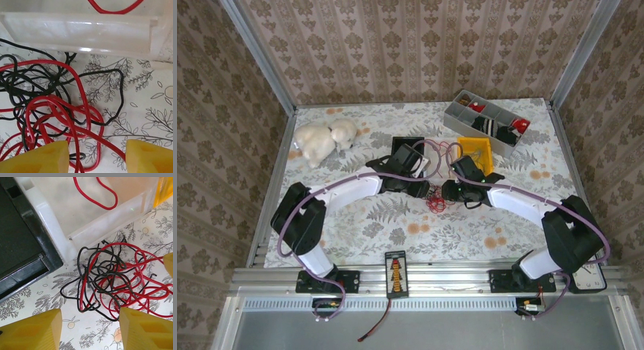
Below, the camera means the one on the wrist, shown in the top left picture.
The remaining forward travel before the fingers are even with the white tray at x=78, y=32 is 4 centimetres.
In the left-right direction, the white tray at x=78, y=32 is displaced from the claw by 1 centimetre to the left.
